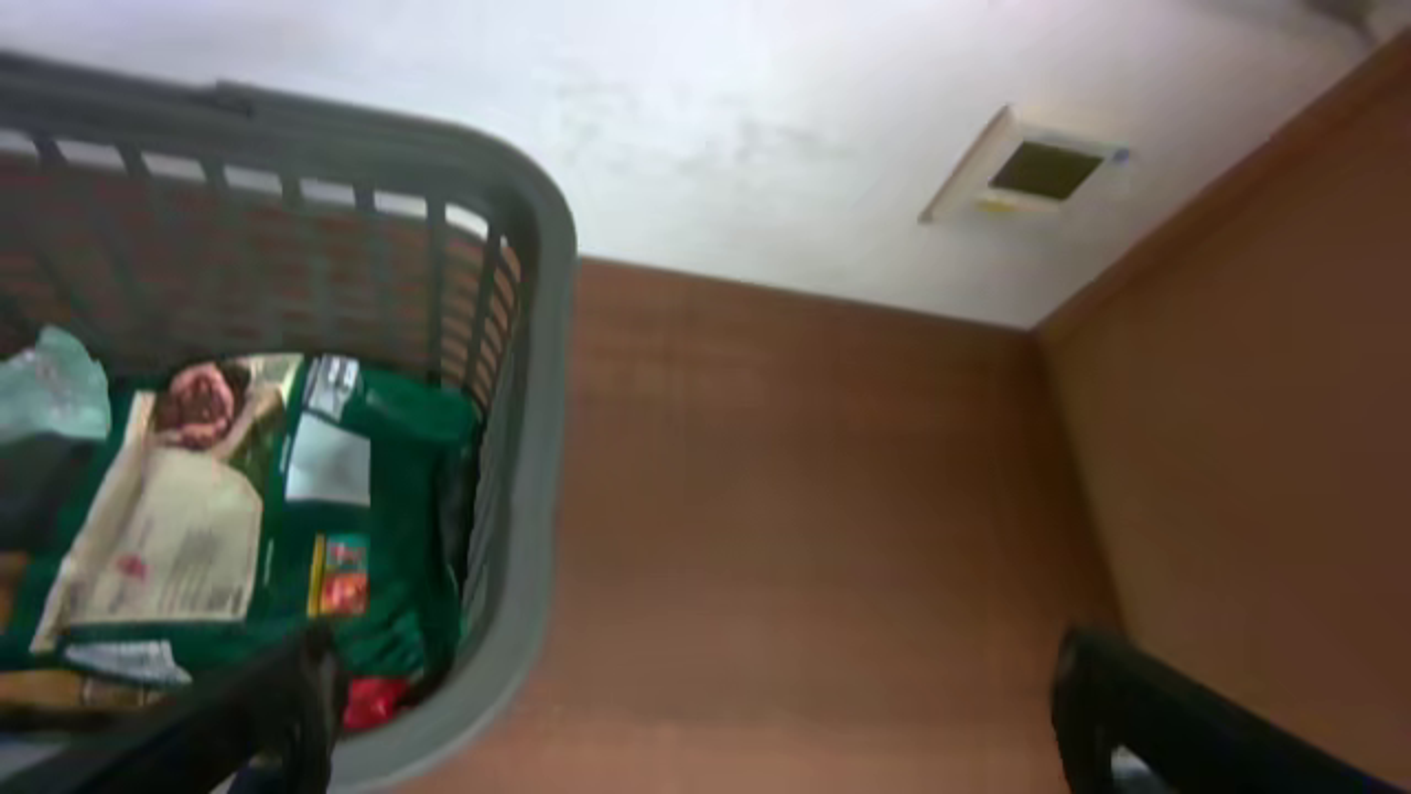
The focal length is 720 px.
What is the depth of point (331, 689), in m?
0.094
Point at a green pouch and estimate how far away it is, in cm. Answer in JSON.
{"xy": [248, 521], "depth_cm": 39.8}
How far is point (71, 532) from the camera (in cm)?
41.1
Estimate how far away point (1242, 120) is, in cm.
57.7
